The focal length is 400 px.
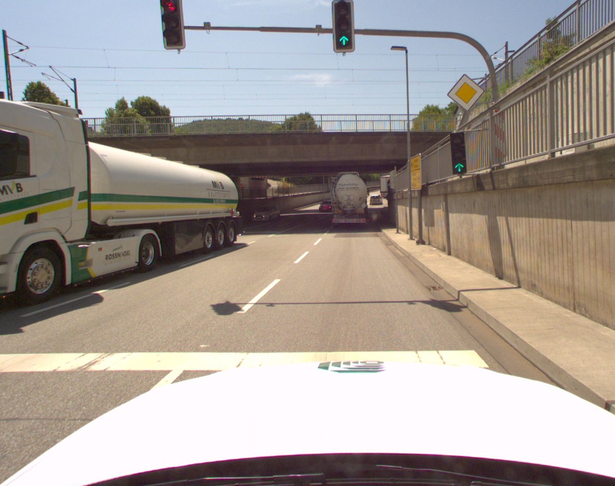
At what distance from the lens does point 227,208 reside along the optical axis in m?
17.5

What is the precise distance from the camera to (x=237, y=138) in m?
26.6

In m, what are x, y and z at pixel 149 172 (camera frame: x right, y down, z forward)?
(-4.29, -1.95, 11.46)

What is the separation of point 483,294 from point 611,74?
355 centimetres

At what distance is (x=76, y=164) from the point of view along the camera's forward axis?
27.6 feet

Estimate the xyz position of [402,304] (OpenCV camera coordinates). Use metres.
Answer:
(1.60, 0.99, 6.69)

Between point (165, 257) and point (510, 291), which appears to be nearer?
point (510, 291)

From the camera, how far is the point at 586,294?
4.73 meters

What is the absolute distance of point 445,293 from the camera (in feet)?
24.1

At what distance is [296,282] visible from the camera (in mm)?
9039

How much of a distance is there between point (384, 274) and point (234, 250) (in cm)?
863

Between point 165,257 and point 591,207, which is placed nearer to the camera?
point 591,207

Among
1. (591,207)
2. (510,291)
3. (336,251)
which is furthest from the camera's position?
(336,251)

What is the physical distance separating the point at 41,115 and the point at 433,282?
325 inches

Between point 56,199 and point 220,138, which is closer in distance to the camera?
point 56,199

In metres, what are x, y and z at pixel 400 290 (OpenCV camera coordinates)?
(1.81, 0.90, 7.73)

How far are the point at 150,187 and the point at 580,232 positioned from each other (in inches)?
395

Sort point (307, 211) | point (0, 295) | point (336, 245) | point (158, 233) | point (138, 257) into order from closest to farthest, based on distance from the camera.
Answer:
1. point (0, 295)
2. point (138, 257)
3. point (158, 233)
4. point (336, 245)
5. point (307, 211)

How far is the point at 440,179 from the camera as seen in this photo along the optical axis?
1252cm

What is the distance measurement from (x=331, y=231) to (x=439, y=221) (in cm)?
1368

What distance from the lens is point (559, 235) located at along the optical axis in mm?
5197

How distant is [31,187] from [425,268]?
325 inches

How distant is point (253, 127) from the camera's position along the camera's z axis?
2988cm
